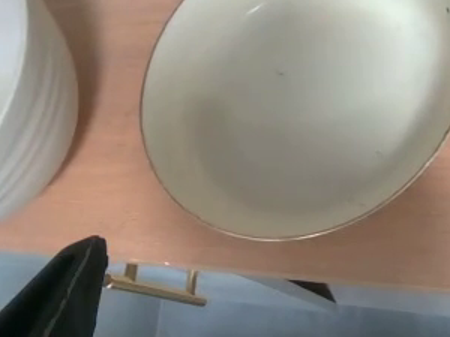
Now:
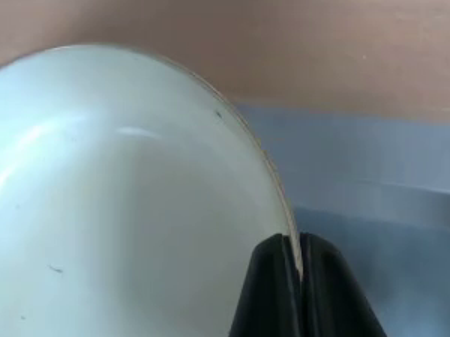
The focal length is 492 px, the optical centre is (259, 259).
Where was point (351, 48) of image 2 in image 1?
out of view
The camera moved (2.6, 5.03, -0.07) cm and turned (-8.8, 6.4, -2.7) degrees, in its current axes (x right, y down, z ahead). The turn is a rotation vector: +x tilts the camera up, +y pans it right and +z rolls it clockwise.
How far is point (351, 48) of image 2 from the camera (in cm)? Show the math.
Same point in image 1: out of view, so can't triangulate
Estimated depth ≈ 21.7 cm
